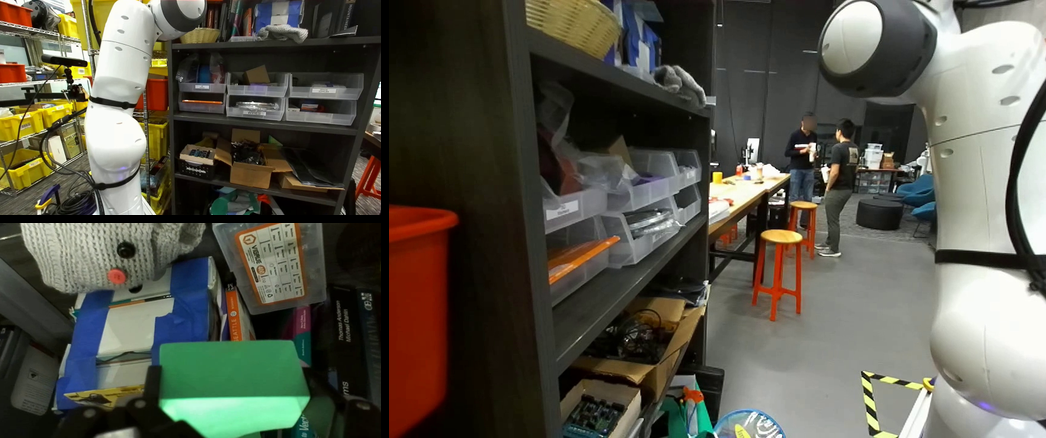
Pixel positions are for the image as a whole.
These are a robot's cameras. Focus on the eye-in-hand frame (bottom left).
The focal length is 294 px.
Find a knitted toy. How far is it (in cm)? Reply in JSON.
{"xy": [92, 248], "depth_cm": 28.7}
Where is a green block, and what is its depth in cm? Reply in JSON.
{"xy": [235, 373], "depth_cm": 14.6}
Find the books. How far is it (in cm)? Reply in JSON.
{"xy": [347, 325], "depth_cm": 36.0}
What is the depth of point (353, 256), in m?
0.35
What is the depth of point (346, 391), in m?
0.32
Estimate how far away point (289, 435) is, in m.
0.33
